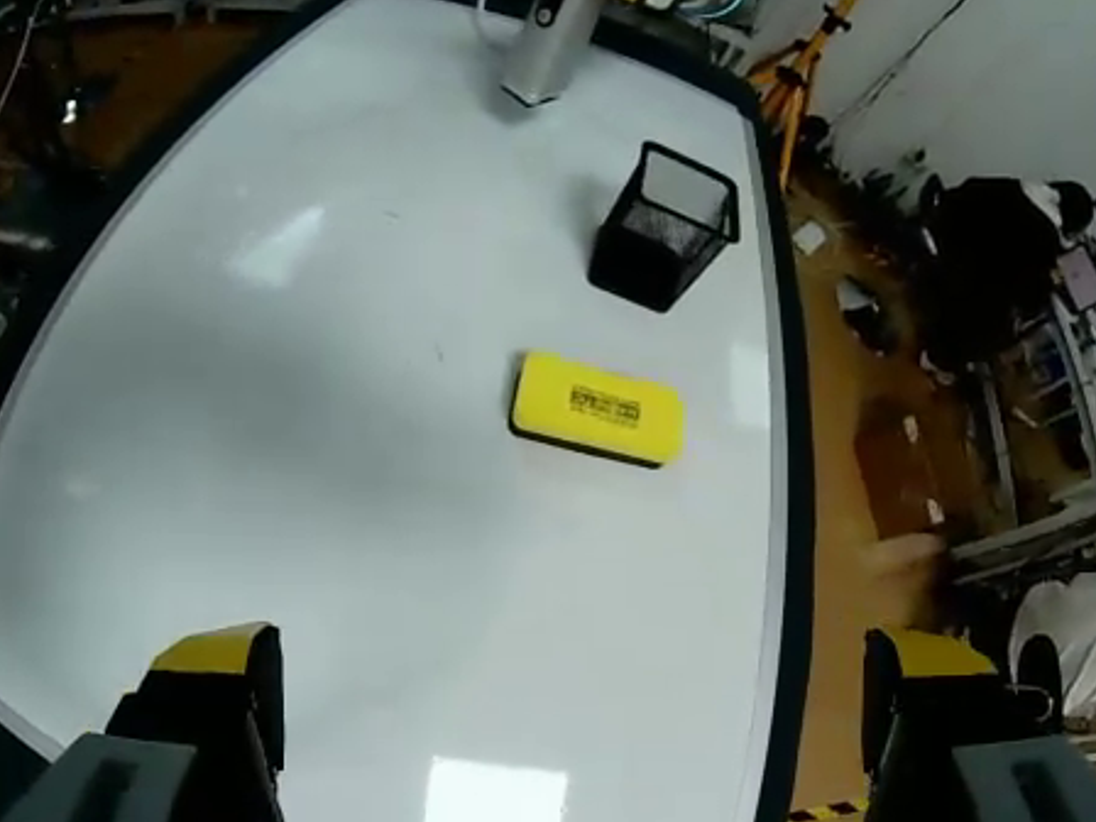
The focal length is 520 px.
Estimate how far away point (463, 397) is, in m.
0.32
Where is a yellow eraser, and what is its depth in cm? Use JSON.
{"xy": [578, 407], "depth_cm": 31.6}
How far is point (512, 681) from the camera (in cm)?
26.1
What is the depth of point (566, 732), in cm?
25.7
